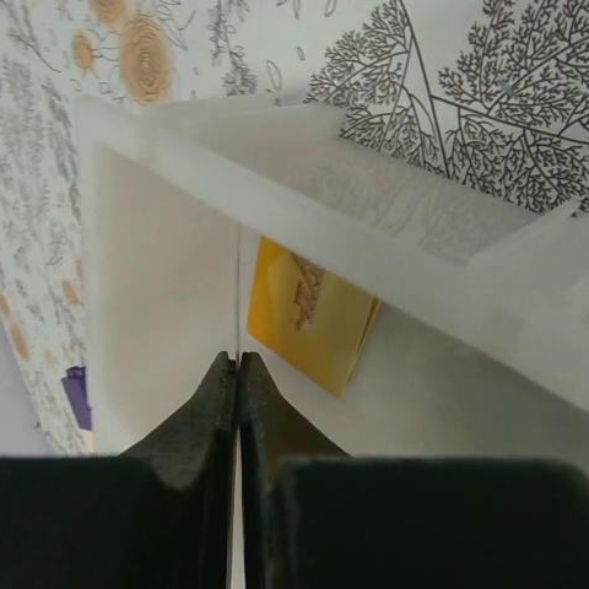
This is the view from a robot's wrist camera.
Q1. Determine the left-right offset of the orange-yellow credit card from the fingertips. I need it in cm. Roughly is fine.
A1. right 3

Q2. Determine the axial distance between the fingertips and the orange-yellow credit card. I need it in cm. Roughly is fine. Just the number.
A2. 4

